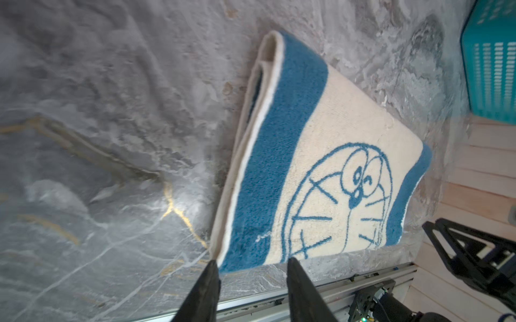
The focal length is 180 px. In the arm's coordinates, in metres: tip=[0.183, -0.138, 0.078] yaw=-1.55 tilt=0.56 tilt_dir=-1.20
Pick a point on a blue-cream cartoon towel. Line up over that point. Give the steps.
Blue-cream cartoon towel: at (328, 168)
Where the gripper would land: (217, 222)
Error right in the picture ≈ 0.119 m
Error up in the picture ≈ 0.022 m
Picture right, in the arm's axes = (cos(yaw), sin(yaw)) = (cos(-1.55), sin(-1.55)) = (0.021, -1.000)
Picture up, in the arm's axes = (-sin(yaw), cos(yaw)) = (1.000, 0.021)
Move = error right × picture right + error up × picture up = 0.119 × (0.021, -1.000) + 0.022 × (1.000, 0.021) = (0.024, -0.119) m
Goal = tip + move = (0.183, -0.138) + (0.024, -0.119) = (0.207, -0.257) m
Length of the move = √(0.024² + (-0.119)²) = 0.121 m
Already lined up (within 0.02 m)? 0.121 ≥ 0.02, so no
